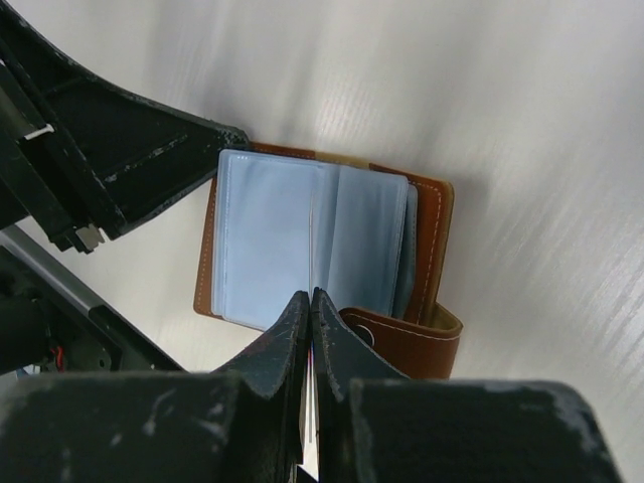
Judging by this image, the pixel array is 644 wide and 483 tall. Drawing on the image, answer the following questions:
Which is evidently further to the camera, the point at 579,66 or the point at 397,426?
the point at 579,66

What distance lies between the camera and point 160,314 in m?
0.285

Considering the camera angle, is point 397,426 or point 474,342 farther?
point 474,342

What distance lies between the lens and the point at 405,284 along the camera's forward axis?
166mm

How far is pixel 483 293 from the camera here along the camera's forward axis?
173 mm

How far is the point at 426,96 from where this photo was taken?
17.3 centimetres

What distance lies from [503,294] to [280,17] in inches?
6.87

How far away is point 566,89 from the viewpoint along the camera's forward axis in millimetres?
148

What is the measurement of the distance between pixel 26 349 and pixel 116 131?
0.834ft

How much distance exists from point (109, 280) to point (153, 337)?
0.061m

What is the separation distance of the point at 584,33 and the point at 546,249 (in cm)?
8.1

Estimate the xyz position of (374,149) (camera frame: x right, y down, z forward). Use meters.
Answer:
(0.025, -0.046, 0.188)

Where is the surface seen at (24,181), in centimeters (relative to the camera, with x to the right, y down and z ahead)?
(-10.9, -2.3, 14.3)

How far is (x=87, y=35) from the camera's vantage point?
0.279m

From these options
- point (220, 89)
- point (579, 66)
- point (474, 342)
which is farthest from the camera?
point (220, 89)

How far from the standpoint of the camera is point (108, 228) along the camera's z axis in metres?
0.168

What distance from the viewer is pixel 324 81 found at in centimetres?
19.6

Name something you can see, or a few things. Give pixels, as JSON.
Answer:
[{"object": "thin pale card", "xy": [310, 443]}]
